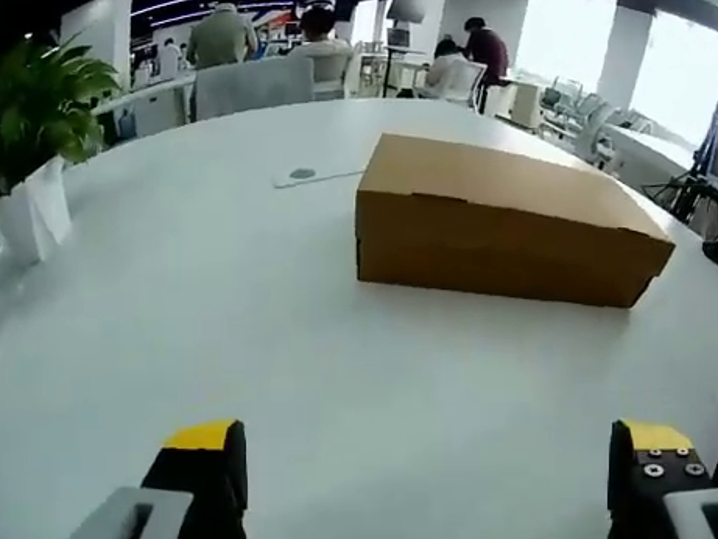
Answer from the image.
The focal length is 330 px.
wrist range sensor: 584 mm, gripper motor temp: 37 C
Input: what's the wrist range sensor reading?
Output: It's reading 584 mm.
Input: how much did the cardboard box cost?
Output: Can't tell the price from a photo.
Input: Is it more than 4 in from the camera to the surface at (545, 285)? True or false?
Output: True.
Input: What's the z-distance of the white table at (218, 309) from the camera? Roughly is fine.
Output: Approx. 11 in.
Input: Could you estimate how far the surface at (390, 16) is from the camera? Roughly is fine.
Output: Approx. 109 in.
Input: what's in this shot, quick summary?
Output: A closed brown cardboard box sits on a white table in an office, with a potted plant to the left, two black-and-yellow gripper fingers in front and people in the background.
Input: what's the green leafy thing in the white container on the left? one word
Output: Plant
